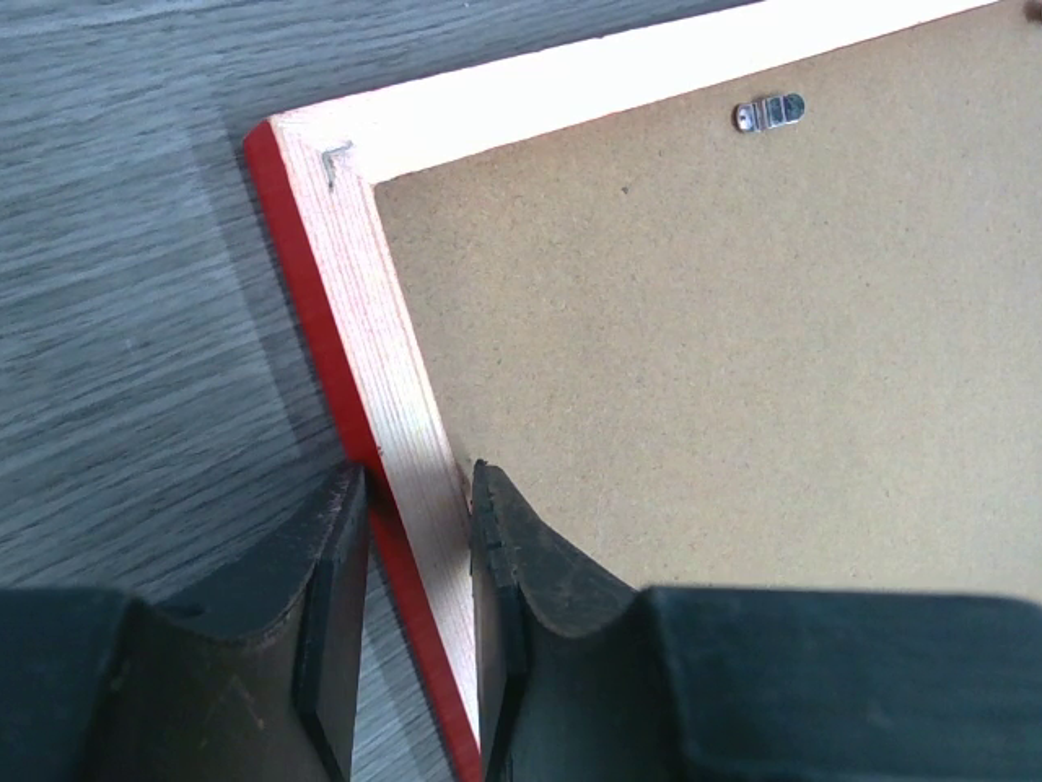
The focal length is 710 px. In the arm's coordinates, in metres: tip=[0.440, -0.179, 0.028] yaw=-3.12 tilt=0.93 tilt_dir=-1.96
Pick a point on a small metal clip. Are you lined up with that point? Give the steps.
Small metal clip: pixel (774, 113)
Going straight down, the gripper lands at: (414, 479)
Error right in the picture: about 0.105 m
Error up in the picture: about 0.091 m
Picture right, in the arm's axes = (cos(yaw), sin(yaw)) = (cos(-3.12), sin(-3.12)) = (-1.000, -0.022)
Picture up, in the arm's axes = (-sin(yaw), cos(yaw)) = (0.022, -1.000)
Move = error right * picture right + error up * picture up = 0.105 * (-1.000, -0.022) + 0.091 * (0.022, -1.000) = (-0.103, -0.093) m
Target = tip + move = (0.440, -0.179) + (-0.103, -0.093) = (0.337, -0.272) m
Distance to move = sqrt((-0.103)^2 + (-0.093)^2) = 0.139 m
Lined up (within 0.02 m)? 0.139 >= 0.02, so no
